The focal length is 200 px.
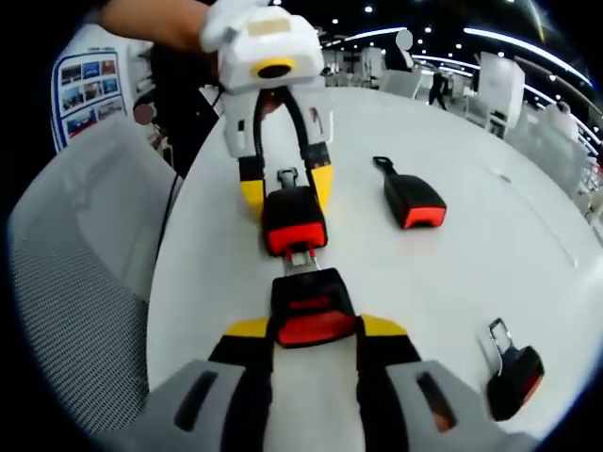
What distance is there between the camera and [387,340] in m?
0.076

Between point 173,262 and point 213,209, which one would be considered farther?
point 213,209

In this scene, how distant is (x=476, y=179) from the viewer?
0.244 metres

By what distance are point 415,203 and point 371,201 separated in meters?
0.058

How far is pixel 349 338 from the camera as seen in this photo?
0.114 metres

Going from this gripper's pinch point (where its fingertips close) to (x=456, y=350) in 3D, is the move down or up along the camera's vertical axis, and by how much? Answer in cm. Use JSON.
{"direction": "down", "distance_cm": 2.3}

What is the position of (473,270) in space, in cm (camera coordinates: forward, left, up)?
(13.4, -15.2, -3.6)

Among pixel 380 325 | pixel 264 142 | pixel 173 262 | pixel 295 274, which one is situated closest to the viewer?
pixel 380 325

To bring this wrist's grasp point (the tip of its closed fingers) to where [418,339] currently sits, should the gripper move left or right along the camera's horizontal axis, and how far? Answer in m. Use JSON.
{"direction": "right", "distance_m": 0.071}

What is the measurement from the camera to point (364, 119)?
0.472 meters

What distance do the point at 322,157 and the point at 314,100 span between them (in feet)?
0.180

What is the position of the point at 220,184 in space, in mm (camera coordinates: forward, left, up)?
(264, 127, 69)

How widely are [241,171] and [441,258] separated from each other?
195 millimetres

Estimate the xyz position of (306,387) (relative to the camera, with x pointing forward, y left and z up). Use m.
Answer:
(0.093, 0.001, -0.094)

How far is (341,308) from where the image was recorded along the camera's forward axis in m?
0.110

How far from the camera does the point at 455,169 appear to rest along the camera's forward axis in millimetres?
263

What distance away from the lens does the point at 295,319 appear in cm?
10.6

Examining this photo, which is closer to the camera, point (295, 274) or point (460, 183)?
point (295, 274)

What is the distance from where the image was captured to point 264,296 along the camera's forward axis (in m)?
0.140

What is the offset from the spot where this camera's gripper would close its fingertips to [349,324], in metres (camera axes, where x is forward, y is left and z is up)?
(-0.019, -0.020, 0.007)

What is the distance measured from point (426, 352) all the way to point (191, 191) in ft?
1.095

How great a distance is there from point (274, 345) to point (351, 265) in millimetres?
84

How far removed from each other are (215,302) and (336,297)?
9.4 centimetres

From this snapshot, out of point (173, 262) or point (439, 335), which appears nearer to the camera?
point (439, 335)

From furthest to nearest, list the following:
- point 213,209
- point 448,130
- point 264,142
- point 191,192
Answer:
1. point 448,130
2. point 264,142
3. point 191,192
4. point 213,209

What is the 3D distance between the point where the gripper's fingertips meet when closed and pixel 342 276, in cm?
4.2

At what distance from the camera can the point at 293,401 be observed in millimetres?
86
